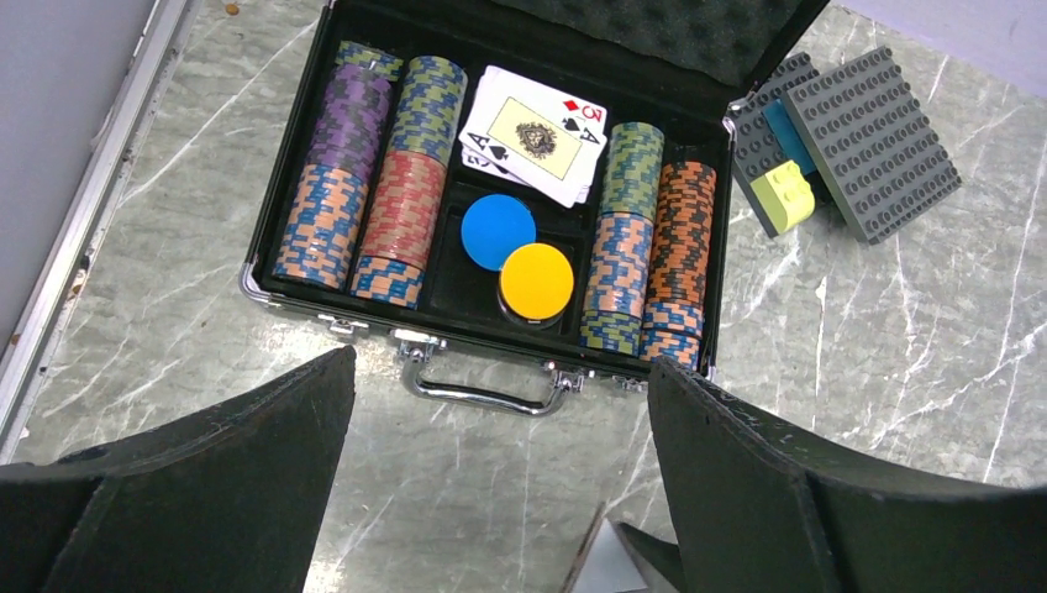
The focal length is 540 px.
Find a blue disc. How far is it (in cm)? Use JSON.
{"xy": [498, 230], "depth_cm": 34.9}
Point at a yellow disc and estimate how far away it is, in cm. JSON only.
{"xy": [537, 279], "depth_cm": 35.0}
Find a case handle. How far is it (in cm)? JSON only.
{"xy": [475, 393], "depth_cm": 34.0}
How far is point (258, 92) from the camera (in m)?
0.35
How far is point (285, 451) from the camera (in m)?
0.10
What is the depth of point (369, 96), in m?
0.32
